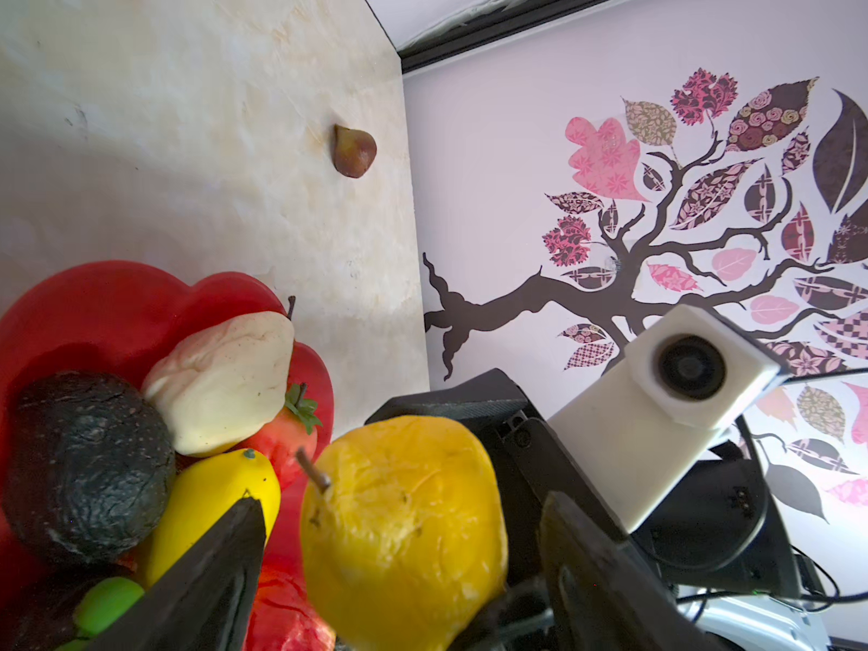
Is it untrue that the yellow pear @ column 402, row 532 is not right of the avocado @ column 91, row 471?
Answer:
yes
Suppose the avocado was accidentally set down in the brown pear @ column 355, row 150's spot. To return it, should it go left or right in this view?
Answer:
left
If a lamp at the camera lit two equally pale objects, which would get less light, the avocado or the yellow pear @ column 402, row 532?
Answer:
the avocado
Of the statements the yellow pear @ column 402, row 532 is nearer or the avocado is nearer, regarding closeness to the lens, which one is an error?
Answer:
the avocado is nearer
